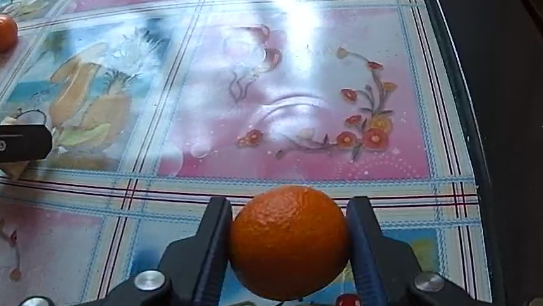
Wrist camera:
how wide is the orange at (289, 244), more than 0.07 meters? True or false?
false
